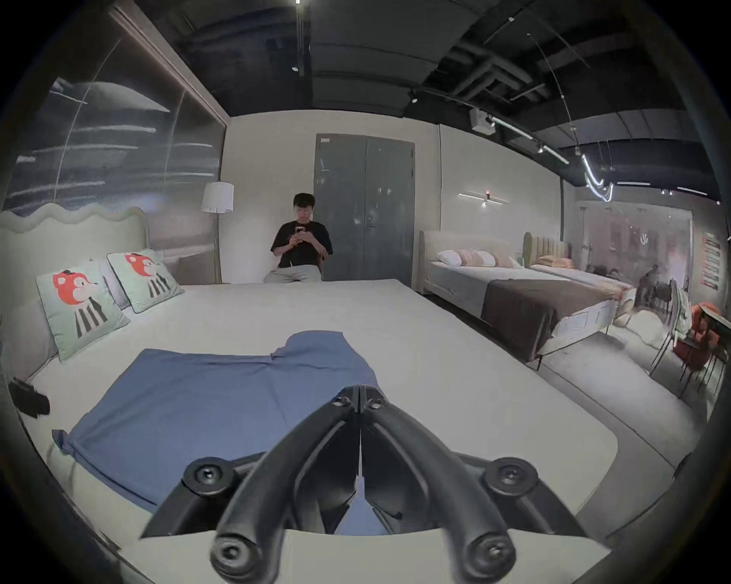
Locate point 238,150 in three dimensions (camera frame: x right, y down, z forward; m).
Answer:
(-1.809, -2.047, 2.306)

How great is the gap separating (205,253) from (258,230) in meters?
0.787

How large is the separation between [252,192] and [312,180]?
0.845m

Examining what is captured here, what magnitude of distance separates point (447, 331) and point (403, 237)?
259.0 cm

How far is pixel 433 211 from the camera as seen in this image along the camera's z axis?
10.024 feet

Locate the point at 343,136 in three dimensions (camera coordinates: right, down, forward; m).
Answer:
(-0.311, -2.236, 2.550)

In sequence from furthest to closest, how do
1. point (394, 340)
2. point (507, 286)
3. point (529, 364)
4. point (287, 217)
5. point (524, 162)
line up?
1. point (524, 162)
2. point (287, 217)
3. point (507, 286)
4. point (529, 364)
5. point (394, 340)

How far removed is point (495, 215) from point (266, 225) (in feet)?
12.137

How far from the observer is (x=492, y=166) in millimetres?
3000

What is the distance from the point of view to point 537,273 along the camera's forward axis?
8.017 ft

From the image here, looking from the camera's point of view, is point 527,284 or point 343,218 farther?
point 343,218

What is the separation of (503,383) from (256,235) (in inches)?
120.03

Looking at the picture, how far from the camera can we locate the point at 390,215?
9.753ft

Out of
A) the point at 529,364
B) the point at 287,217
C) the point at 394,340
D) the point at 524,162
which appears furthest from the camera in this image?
the point at 524,162

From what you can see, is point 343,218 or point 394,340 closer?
point 394,340

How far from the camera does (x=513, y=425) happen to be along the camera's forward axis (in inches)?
11.18

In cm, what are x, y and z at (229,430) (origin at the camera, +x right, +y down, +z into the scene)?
(-22.4, 22.6, 26.4)

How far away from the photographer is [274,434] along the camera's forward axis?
0.910ft

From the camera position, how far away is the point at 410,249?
315.5 centimetres

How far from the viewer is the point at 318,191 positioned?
270.7 centimetres

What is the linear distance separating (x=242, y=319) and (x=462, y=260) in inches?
104.44

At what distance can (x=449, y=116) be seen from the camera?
8.827 ft

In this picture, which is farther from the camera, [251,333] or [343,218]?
[343,218]
